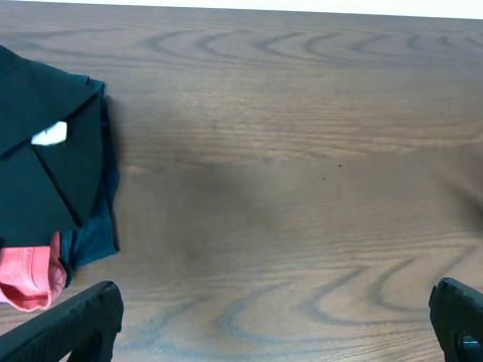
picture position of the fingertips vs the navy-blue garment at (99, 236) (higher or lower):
lower
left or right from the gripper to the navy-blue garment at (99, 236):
left
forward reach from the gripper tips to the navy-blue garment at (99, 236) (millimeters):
251
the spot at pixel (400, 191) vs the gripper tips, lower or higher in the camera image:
higher
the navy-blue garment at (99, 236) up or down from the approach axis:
down
